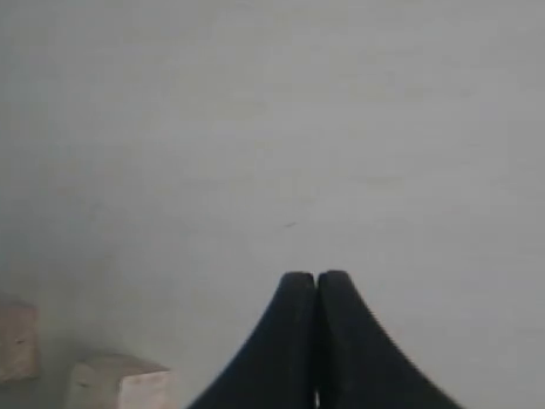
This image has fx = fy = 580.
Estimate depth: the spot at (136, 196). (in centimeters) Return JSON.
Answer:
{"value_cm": 39.7}
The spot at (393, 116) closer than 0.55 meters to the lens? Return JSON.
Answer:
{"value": true}
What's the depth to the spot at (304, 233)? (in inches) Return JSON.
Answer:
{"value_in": 12.7}
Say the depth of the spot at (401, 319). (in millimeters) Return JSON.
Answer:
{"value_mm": 285}
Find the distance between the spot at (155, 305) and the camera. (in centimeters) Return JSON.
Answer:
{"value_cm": 37.3}
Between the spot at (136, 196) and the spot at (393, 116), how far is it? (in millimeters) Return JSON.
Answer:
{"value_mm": 186}
